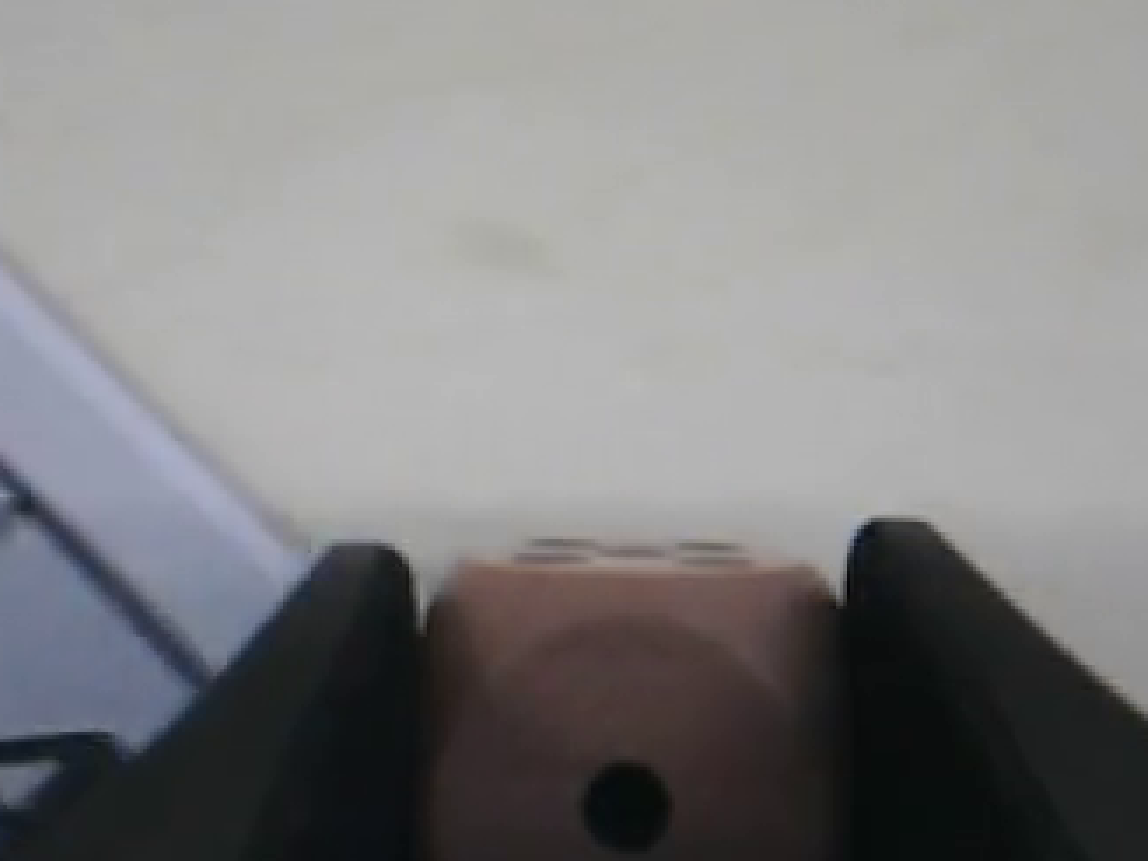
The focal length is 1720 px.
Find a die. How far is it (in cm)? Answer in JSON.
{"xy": [628, 852], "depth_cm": 10.3}
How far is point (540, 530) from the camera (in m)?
0.195
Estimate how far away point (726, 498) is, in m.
0.196
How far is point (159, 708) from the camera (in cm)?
19.2
